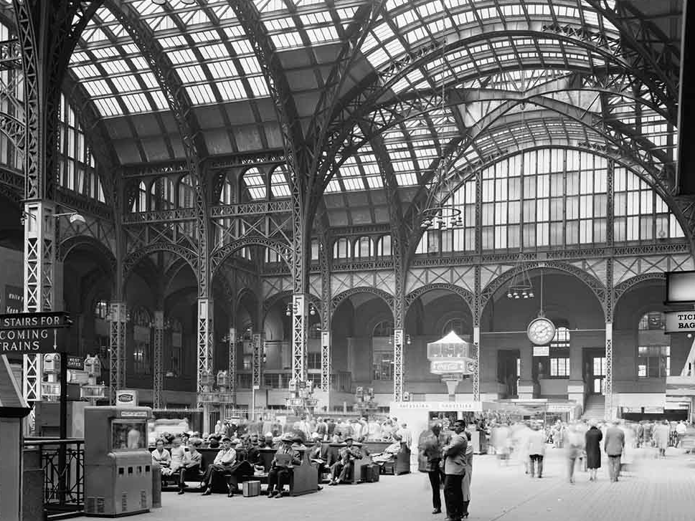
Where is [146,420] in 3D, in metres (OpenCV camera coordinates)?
(-3.39, 2.70, 16.23)

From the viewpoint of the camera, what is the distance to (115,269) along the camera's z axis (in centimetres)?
4447

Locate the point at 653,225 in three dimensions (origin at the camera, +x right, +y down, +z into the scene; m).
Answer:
(15.86, -1.82, 49.60)

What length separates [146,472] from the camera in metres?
16.1

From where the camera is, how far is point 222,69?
1636 inches

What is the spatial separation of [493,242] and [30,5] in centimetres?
3413

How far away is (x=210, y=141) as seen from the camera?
1726 inches

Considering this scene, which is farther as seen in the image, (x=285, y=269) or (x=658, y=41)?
(x=285, y=269)

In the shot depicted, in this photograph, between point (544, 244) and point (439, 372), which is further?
point (544, 244)

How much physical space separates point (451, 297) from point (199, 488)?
40038 mm

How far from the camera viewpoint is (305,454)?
20.3 meters

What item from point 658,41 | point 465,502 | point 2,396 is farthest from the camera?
point 658,41

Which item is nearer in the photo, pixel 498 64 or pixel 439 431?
pixel 439 431

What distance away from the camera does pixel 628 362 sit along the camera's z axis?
5472 cm

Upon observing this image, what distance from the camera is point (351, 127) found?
40524 mm

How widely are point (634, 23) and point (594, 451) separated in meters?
15.3

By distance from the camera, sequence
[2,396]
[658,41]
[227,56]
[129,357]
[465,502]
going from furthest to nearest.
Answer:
[129,357] → [227,56] → [658,41] → [2,396] → [465,502]

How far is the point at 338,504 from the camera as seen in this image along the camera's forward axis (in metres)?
17.8

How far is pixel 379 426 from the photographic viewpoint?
33376 mm

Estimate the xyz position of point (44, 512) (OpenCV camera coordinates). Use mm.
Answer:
(-3066, 2558, 9771)

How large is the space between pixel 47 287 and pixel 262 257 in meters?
34.3

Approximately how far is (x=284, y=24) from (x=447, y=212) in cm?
1844

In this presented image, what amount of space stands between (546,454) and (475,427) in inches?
144
